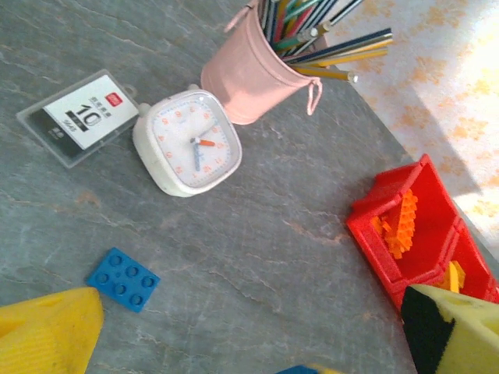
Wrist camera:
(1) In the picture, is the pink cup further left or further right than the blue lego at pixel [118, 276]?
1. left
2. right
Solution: 2
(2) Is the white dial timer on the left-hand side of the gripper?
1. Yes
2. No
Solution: 1
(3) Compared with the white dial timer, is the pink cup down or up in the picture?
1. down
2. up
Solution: 2
